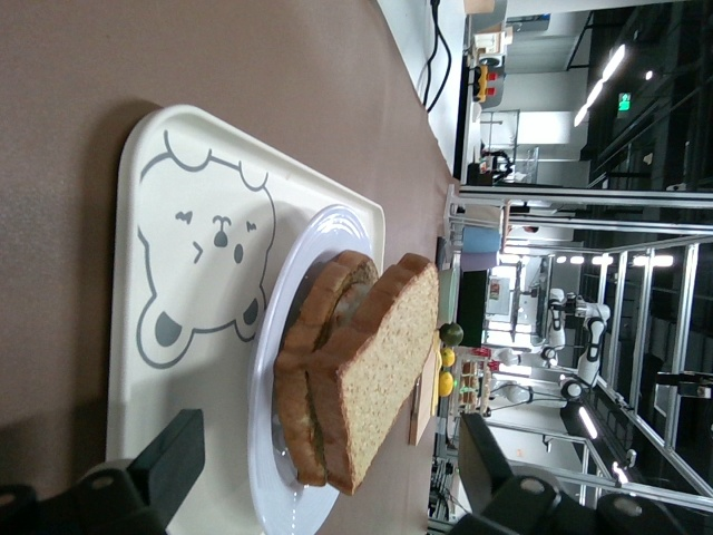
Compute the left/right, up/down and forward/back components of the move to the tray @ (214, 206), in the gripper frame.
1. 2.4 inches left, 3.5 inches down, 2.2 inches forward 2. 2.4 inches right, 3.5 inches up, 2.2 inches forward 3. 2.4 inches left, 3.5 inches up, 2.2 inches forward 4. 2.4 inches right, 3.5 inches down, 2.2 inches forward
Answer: 3.
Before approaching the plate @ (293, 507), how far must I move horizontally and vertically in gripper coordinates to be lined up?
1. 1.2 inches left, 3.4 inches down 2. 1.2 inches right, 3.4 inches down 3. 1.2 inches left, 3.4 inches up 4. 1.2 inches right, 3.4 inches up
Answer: 1.
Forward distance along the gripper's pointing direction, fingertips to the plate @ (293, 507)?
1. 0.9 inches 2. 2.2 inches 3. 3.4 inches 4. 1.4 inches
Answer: 3.
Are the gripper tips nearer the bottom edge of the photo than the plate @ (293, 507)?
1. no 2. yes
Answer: 1.
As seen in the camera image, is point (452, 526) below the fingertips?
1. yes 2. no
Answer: 1.
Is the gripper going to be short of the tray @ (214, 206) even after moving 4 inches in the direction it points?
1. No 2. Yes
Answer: 1.
